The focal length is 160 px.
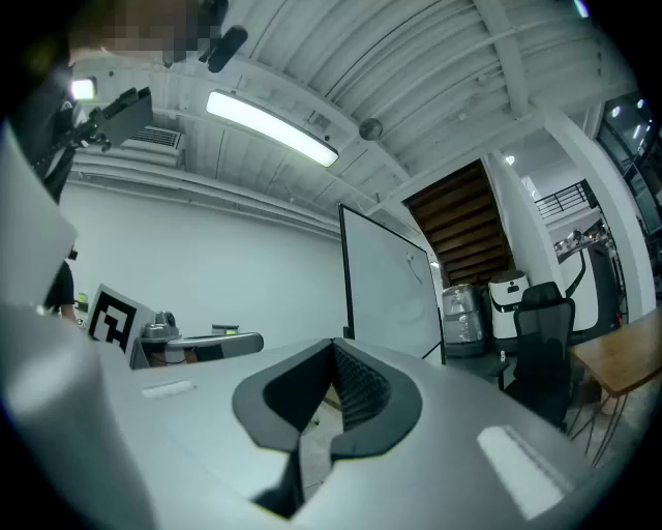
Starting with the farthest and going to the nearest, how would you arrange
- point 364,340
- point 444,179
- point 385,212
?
point 385,212
point 444,179
point 364,340

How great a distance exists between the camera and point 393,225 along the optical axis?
2628mm

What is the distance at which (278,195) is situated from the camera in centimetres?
206.7

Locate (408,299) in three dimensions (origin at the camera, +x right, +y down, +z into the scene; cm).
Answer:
(46.5, 22.3, 89.1)

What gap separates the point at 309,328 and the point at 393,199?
6.889 feet

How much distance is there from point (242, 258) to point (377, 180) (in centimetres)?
201.8

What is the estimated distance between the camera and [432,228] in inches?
85.14

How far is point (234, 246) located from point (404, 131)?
2.350 m

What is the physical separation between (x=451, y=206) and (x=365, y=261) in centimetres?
213.1

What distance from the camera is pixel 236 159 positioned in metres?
1.425

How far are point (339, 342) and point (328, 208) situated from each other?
246.0 cm

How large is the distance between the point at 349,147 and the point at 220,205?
1.752 m

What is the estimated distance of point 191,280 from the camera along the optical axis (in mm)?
1406

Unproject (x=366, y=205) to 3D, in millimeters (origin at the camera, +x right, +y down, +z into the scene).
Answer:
(524, -879, 2264)

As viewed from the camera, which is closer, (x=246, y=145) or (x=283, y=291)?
(x=246, y=145)

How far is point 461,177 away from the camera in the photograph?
147.8 cm

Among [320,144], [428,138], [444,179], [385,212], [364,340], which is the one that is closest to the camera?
[364,340]

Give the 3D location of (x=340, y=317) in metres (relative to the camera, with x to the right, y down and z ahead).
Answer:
(0.140, 0.872, 2.446)

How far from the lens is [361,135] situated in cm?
101.7

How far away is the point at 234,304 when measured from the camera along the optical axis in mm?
1612

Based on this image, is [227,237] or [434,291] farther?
[227,237]

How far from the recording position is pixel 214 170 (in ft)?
4.847

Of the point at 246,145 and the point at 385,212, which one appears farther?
the point at 385,212
